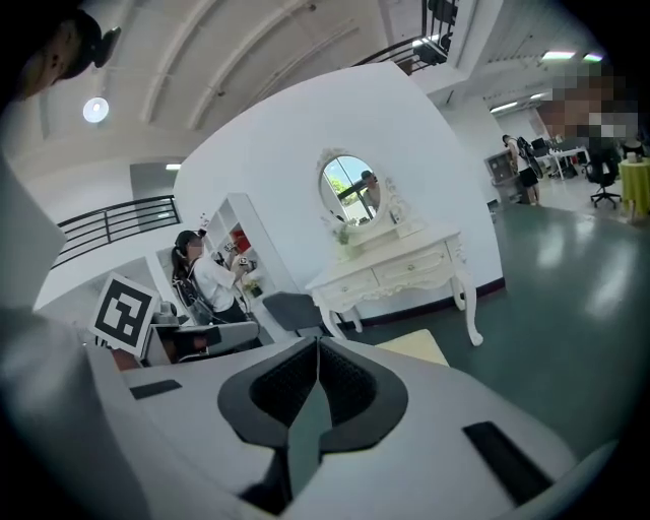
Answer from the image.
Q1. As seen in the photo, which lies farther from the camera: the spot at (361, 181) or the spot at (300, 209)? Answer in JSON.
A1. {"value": "spot at (300, 209)"}

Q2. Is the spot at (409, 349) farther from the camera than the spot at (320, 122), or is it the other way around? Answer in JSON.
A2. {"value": "spot at (320, 122)"}

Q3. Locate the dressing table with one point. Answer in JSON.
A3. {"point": [396, 275]}

